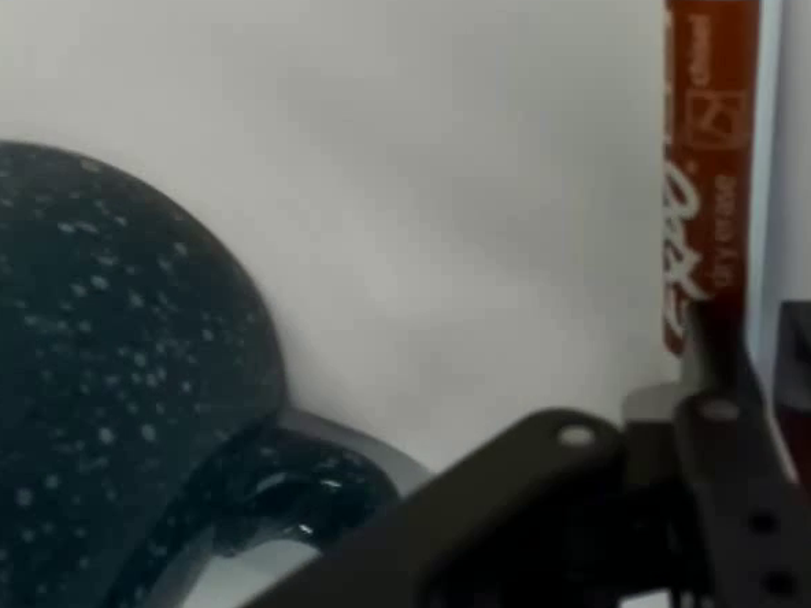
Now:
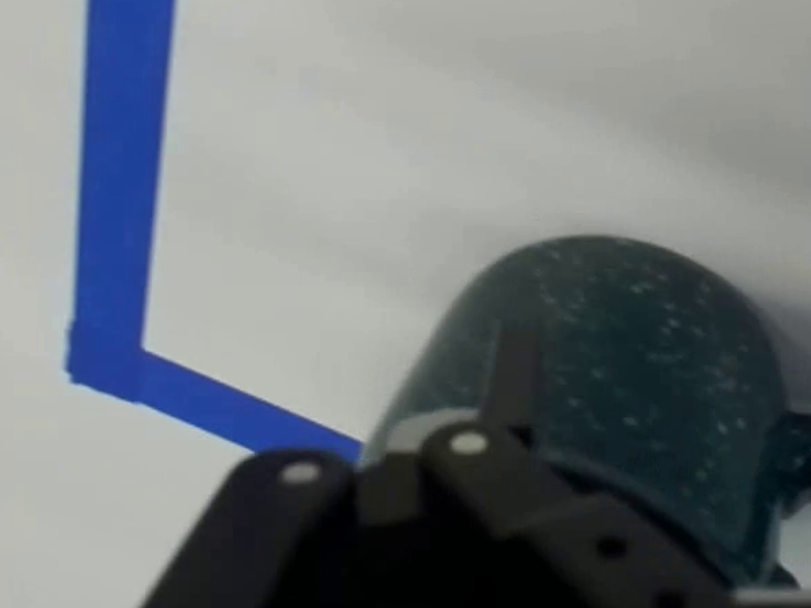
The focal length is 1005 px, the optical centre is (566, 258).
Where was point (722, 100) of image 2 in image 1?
[238, 0]
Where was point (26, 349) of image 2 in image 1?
out of view
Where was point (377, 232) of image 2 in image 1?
out of view
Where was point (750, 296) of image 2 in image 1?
[257, 271]
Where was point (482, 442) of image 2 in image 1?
on the gripper
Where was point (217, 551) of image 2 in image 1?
on the gripper
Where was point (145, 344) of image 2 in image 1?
out of view
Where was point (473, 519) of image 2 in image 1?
on the gripper
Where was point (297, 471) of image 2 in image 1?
on the gripper
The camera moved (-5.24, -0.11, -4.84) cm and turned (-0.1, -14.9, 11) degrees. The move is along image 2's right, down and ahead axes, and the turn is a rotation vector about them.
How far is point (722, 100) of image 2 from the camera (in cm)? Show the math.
Same point in image 1: (238, 0)
Lens distortion: small
Without the rotation = (238, 0) rotated by (0.1, 14.9, -11) degrees = (468, 51)
Shift in x = 468 - 722 = -254 px
Pixels from centre = 468 - 566 = -98 px
Depth = (focal length * move right - pixels from centre * move ahead) / shift = (1005 * (-5.24) - (-98) * (-4.84)) / (-254) = (-5266.2 - 474.32) / (-254) = -5740.52 / (-254) = 22.6 cm
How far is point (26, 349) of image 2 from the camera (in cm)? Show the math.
Same point in image 1: out of view, so can't triangulate
Depth ~ 32.3 cm
